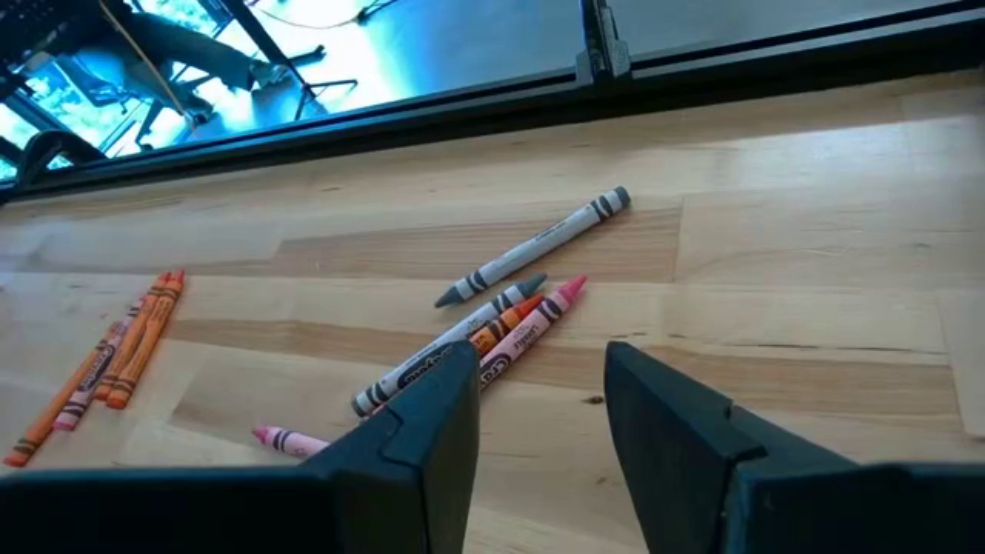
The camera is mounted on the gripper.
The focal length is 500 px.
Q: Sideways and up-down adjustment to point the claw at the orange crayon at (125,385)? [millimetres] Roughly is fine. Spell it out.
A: left: two hundred fifteen millimetres and down: ninety-three millimetres
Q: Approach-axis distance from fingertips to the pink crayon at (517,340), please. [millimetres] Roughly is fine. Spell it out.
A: seventy-two millimetres
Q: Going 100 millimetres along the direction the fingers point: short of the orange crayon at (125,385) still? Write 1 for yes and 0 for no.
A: 1
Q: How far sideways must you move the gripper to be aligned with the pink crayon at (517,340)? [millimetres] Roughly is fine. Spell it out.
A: left: five millimetres
